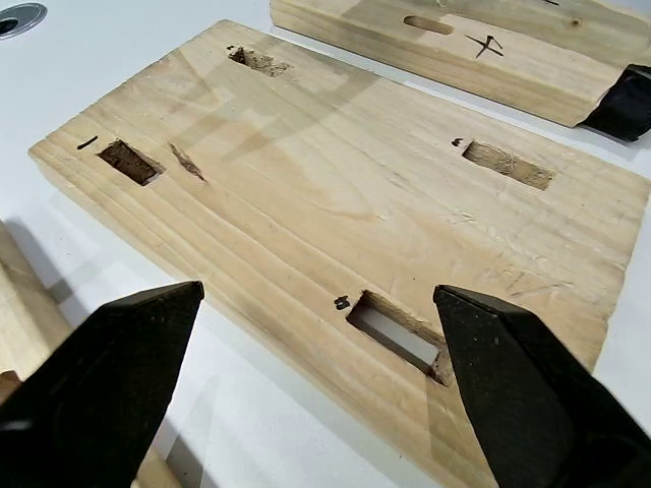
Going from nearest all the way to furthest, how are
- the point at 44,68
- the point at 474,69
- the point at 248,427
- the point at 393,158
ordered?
the point at 248,427 < the point at 393,158 < the point at 474,69 < the point at 44,68

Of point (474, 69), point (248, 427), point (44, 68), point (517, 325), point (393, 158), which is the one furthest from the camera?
point (44, 68)

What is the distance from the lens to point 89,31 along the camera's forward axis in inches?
9.71

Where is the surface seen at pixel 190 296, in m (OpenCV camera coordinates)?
(-0.039, 0.009, 0.090)

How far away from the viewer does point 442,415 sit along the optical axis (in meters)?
0.095

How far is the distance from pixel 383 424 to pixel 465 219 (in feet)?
0.282

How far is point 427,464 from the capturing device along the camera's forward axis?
0.092 meters

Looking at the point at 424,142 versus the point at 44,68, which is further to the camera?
the point at 44,68

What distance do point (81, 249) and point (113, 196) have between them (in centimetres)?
4.0

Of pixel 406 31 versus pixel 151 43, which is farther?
pixel 151 43

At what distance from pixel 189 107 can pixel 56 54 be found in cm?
17.8

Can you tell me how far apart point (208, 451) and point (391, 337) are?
0.247ft

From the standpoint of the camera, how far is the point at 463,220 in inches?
5.05

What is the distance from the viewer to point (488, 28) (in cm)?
18.0

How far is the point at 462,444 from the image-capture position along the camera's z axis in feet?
0.300

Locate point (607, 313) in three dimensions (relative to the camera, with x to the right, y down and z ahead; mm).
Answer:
(101, 17, 111)

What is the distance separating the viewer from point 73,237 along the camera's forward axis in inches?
6.08

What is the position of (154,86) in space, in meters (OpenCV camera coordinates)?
(-0.092, -0.097, 0.166)

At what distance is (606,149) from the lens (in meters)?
0.165

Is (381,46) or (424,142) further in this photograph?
(381,46)

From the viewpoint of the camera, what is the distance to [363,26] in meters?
0.193

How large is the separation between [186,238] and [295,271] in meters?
0.047
